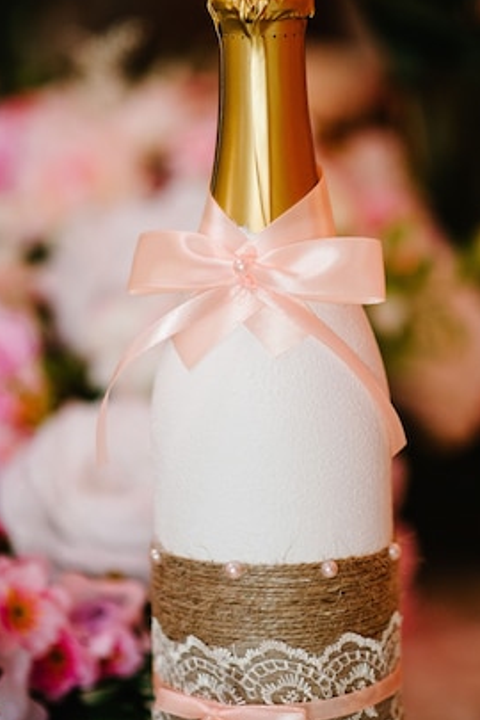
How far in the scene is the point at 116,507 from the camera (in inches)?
23.2

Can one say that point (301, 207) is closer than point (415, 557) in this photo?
Yes

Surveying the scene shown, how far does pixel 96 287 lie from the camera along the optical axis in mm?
748

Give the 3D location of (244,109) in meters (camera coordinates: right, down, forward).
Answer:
(0.00, -0.09, 0.44)

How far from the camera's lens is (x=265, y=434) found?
438 mm

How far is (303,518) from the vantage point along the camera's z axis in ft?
1.45

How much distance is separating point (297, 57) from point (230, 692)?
25cm

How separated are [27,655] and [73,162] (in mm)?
415

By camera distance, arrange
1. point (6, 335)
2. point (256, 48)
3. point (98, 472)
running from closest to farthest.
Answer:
point (256, 48), point (98, 472), point (6, 335)

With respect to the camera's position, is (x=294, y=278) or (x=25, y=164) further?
(x=25, y=164)

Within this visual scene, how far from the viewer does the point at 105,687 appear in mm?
572

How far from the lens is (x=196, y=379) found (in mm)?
452

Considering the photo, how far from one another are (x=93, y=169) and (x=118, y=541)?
342mm

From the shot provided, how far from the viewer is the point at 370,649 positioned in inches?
18.4

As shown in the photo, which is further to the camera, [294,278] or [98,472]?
[98,472]

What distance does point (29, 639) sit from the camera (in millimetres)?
536

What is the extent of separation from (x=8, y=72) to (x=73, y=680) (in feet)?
2.30

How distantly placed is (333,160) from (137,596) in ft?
1.47

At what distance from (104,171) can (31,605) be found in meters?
0.40

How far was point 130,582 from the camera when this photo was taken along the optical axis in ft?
1.92

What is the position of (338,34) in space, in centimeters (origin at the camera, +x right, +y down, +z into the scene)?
(16, -52, 184)

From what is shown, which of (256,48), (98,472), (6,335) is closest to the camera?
(256,48)

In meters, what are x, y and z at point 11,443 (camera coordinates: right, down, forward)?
(-0.13, 0.05, 0.69)
